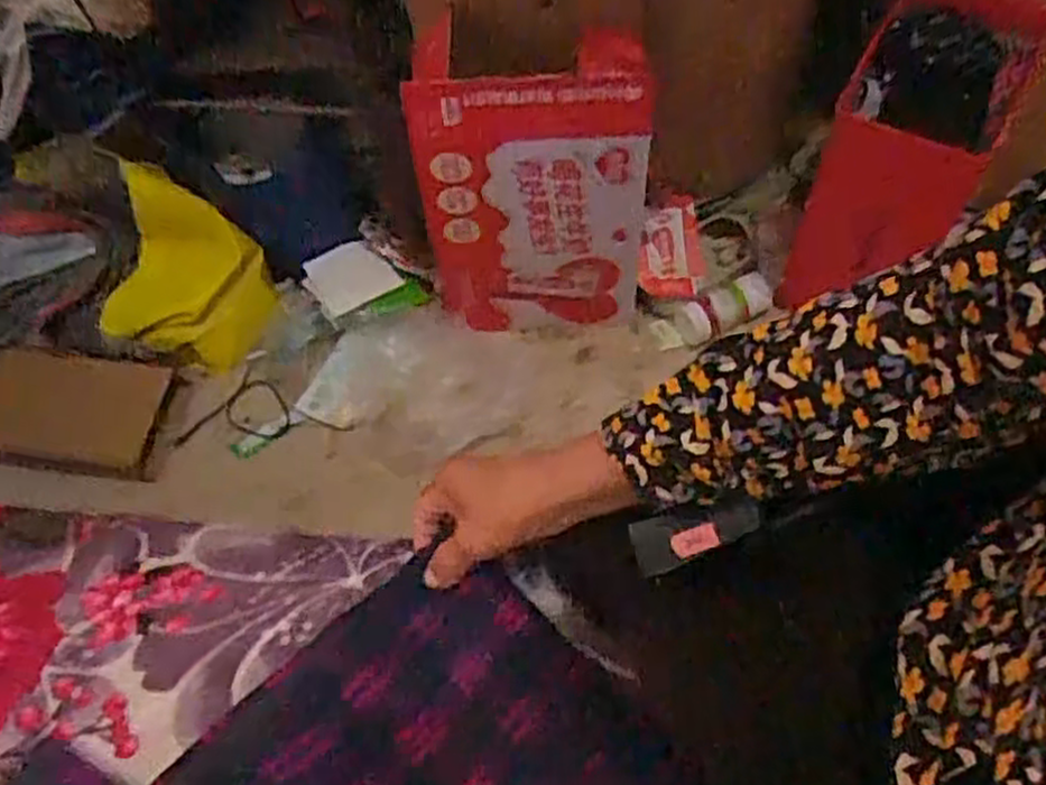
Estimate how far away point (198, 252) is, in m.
0.961
